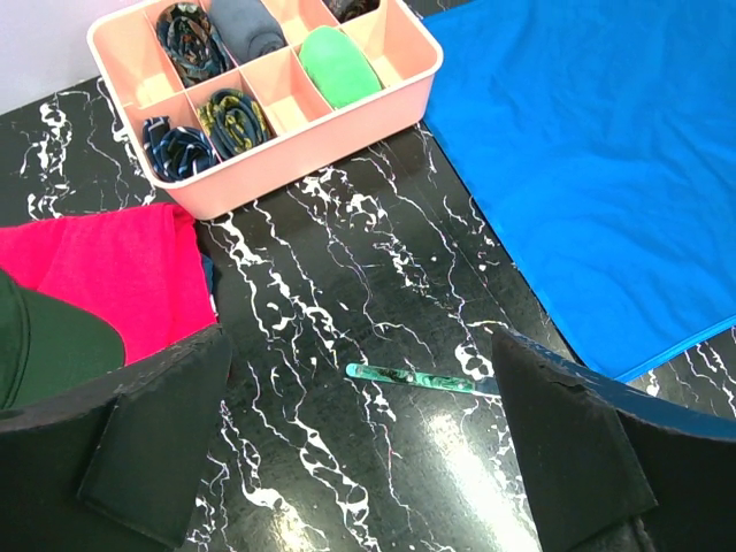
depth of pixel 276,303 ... 17.2 in.
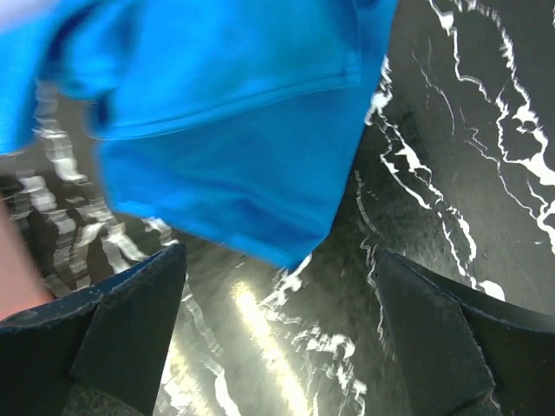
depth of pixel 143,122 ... 5.9 in.
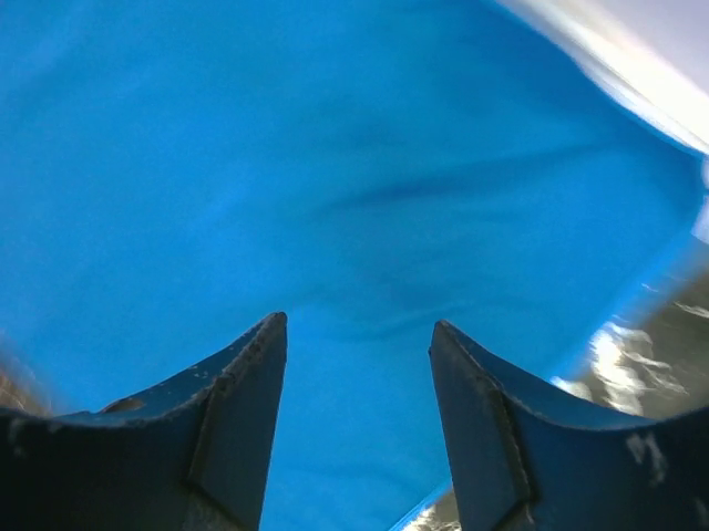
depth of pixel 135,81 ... 11.7 in.
